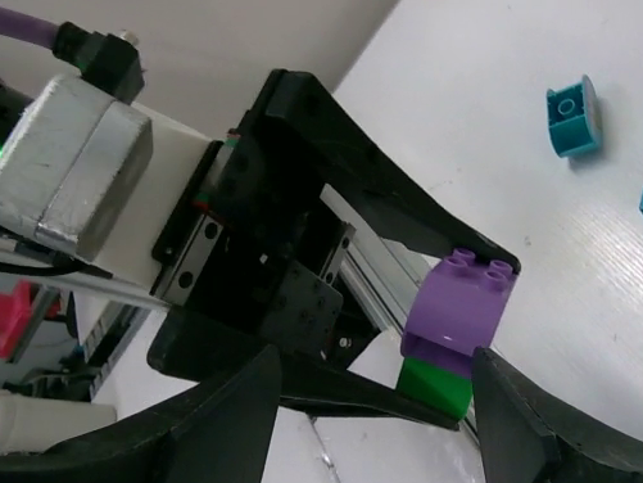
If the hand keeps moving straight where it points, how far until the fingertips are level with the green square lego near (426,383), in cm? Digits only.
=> 2.4
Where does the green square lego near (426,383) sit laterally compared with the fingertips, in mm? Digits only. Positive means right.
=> +19
